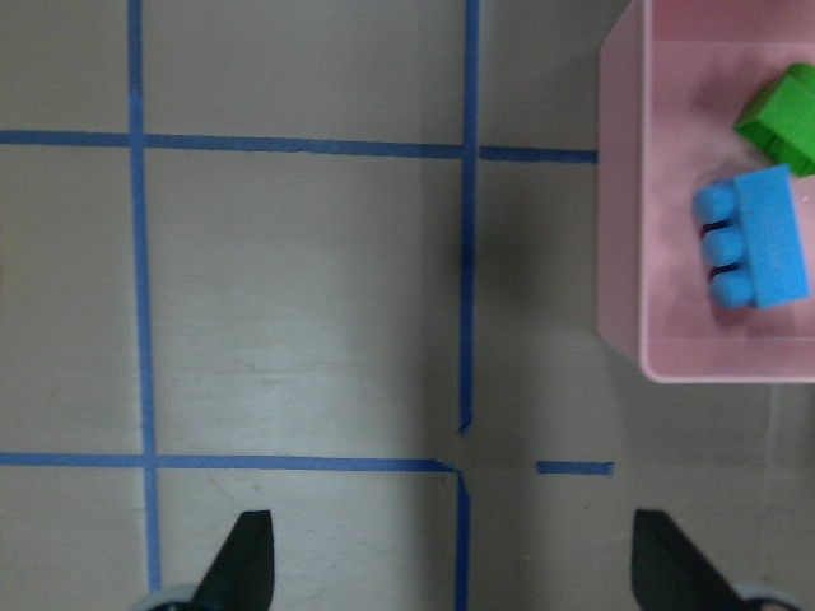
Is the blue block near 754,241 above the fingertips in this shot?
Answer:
Yes.
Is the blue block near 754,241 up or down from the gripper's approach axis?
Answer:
In the gripper's own frame, pointing straight at the blue block near 754,241 requires the gripper to move up.
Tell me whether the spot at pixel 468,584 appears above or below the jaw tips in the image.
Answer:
In the image, the spot at pixel 468,584 is below the jaw tips.
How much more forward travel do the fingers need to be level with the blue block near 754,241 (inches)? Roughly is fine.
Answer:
Along the tool axis, the blue block near 754,241 sits beyond the tool tip by 10 inches.
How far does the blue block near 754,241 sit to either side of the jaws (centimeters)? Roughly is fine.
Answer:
The TCP must translate sideways to align with the blue block near 754,241, by 22 centimeters right.
